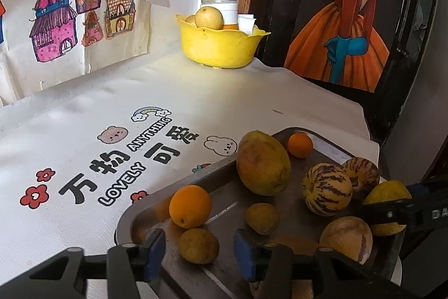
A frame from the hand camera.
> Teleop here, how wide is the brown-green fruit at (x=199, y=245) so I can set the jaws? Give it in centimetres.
3.0 cm
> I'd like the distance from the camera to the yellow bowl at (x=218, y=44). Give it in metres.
0.459 m
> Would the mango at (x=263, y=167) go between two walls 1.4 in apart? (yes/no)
no
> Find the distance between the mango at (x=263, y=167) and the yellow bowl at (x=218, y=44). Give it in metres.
0.353 m
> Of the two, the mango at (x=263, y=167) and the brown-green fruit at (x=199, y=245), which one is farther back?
the mango
